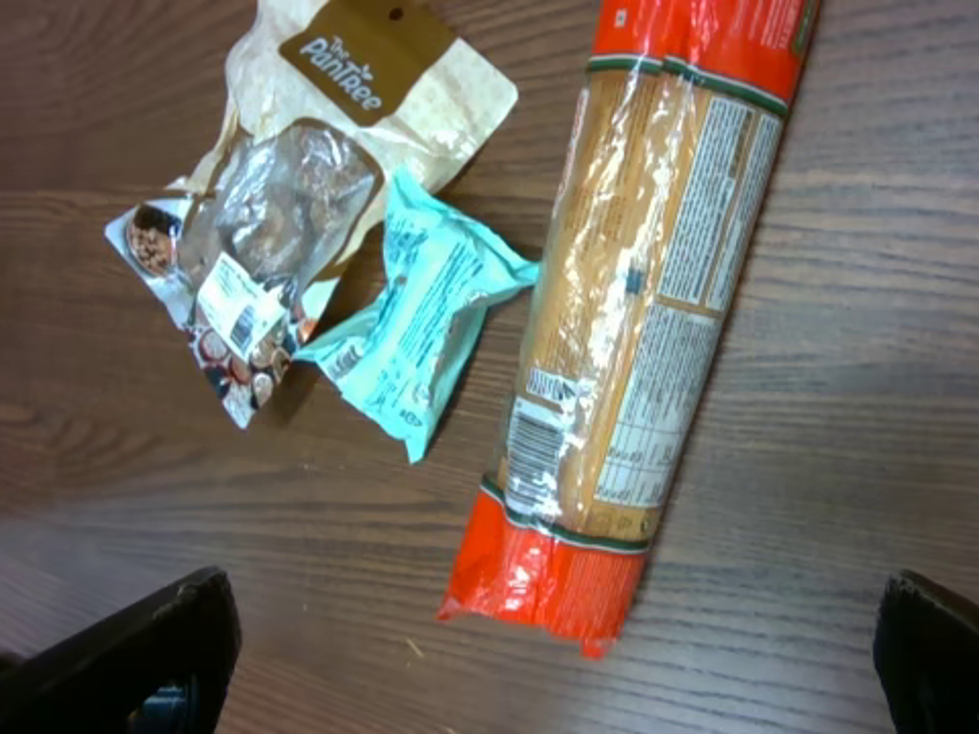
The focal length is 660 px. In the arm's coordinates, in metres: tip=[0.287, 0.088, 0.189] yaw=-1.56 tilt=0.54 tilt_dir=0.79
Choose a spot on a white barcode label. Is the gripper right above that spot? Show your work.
White barcode label: at (243, 308)
Spot straight below the gripper: (740, 425)
Gap right in the image ~ -0.256 m
Gap up in the image ~ 0.051 m
Image right, in the arm's axes = (cos(yaw), sin(yaw)) = (cos(-1.56), sin(-1.56)) = (0.011, -1.000)
Image up, in the arm's axes = (-sin(yaw), cos(yaw)) = (1.000, 0.011)
Move = gap right * image right + gap up * image up = -0.256 * (0.011, -1.000) + 0.051 * (1.000, 0.011) = (0.048, 0.257) m
Goal = tip + move = (0.287, 0.088) + (0.048, 0.257) = (0.335, 0.345) m
Length of the move = sqrt(0.048**2 + 0.257**2) = 0.261 m
Lined up (within 0.02 m)? 0.261 >= 0.02, so no
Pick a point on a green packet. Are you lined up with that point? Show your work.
Green packet: at (392, 355)
Spot straight below the gripper: (740, 425)
Gap right in the image ~ -0.158 m
Gap up in the image ~ 0.028 m
Image right, in the arm's axes = (cos(yaw), sin(yaw)) = (cos(-1.56), sin(-1.56)) = (0.011, -1.000)
Image up, in the arm's axes = (-sin(yaw), cos(yaw)) = (1.000, 0.011)
Move = gap right * image right + gap up * image up = -0.158 * (0.011, -1.000) + 0.028 * (1.000, 0.011) = (0.026, 0.158) m
Goal = tip + move = (0.287, 0.088) + (0.026, 0.158) = (0.313, 0.246) m
Length of the move = sqrt(0.026**2 + 0.158**2) = 0.160 m
Lined up (within 0.02 m)? 0.160 >= 0.02, so no
